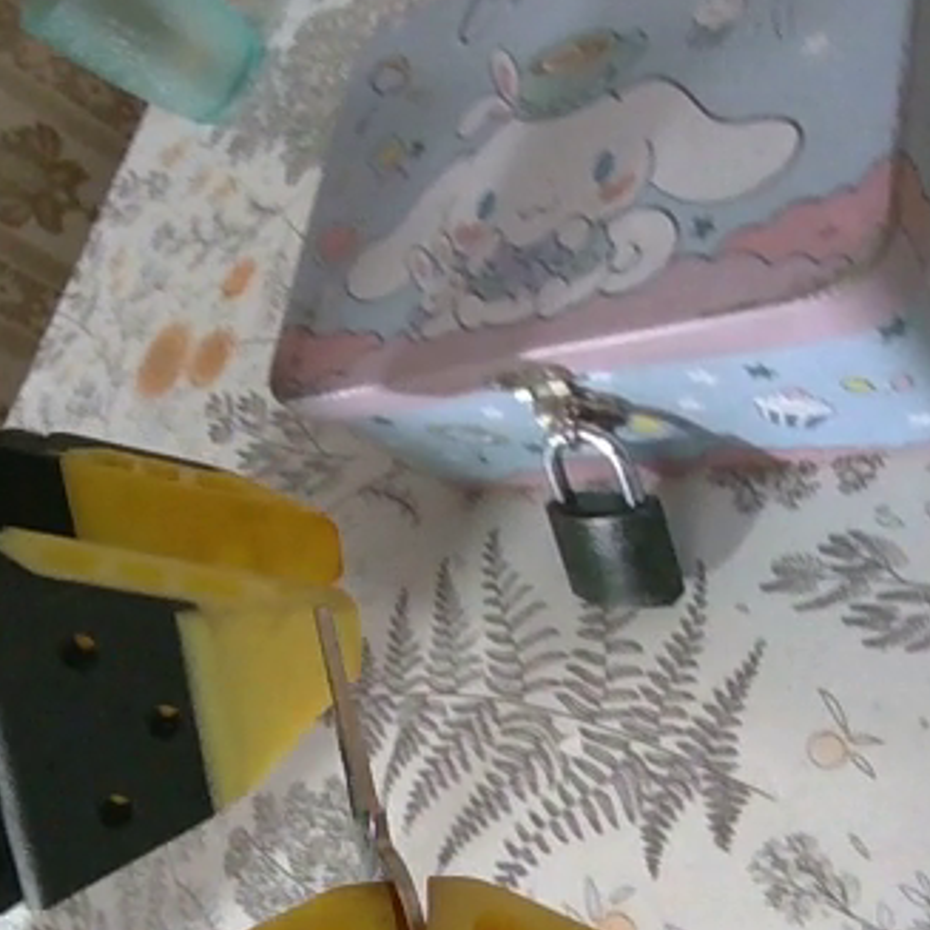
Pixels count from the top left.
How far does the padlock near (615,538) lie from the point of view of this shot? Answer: ~27.3 centimetres
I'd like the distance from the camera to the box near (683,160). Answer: ~23.2 centimetres
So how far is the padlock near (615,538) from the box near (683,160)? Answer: ~9.0 centimetres
